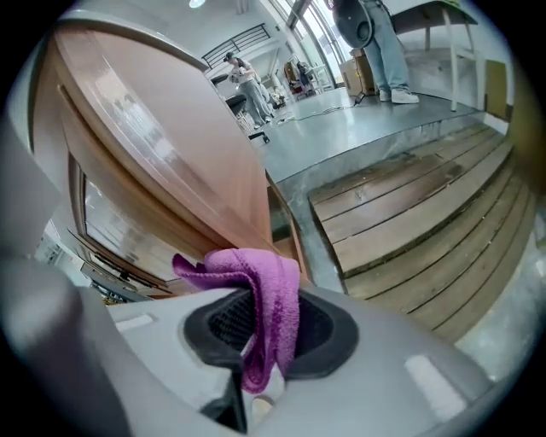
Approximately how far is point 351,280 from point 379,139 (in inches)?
22.68

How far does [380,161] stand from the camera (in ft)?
1.514

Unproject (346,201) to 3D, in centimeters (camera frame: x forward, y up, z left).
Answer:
(43.6, 5.8, -27.0)

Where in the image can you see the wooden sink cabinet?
(161, 162)

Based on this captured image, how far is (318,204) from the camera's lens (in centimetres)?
48.6

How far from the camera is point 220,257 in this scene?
10.1 centimetres

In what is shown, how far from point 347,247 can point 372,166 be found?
412 millimetres

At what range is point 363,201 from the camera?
0.403m

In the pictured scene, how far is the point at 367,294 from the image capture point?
316 mm

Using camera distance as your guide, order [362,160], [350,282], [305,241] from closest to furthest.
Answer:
[350,282]
[362,160]
[305,241]

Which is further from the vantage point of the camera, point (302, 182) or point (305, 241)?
point (305, 241)

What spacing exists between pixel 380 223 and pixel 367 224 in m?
0.044

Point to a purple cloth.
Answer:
(267, 298)

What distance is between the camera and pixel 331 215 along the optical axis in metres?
0.429

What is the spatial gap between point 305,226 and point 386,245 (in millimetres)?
419

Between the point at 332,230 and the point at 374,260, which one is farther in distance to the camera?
the point at 332,230

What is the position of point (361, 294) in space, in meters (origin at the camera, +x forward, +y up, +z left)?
(0.326, -0.249, -0.279)

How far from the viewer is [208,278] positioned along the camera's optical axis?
0.091 metres

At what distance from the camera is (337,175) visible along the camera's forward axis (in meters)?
0.509
